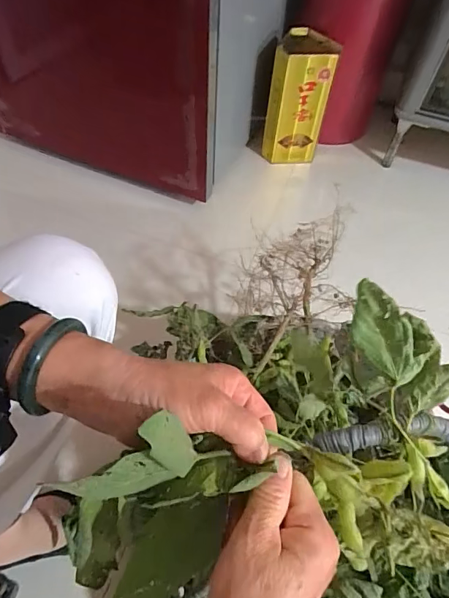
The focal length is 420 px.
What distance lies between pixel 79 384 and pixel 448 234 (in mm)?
1112

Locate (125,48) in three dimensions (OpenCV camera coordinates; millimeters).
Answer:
(-256, -647, 1090)

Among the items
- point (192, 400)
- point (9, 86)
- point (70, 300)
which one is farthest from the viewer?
point (9, 86)

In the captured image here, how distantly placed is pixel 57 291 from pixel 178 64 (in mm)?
872

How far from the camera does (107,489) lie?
0.237 meters

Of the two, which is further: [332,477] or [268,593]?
[332,477]

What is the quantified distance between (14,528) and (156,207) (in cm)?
69.7

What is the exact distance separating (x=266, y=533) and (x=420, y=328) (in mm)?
190

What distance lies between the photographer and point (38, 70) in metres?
1.196

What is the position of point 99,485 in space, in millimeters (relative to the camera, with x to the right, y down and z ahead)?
(-68, 102, 231)

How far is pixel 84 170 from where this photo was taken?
1064 millimetres

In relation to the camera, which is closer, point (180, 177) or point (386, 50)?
point (180, 177)

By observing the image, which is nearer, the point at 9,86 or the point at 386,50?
the point at 386,50

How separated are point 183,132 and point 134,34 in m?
0.261

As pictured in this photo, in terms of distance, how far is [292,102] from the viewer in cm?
102.3

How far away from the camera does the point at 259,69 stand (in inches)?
44.58

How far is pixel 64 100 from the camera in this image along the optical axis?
1266 millimetres

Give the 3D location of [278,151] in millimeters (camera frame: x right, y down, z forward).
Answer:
(143, -393, 1126)

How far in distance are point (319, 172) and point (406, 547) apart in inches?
39.59

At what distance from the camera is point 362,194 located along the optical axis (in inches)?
45.30

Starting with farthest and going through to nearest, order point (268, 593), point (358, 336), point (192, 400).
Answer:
point (358, 336) → point (192, 400) → point (268, 593)

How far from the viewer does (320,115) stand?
1062mm

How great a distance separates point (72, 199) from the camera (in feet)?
3.332
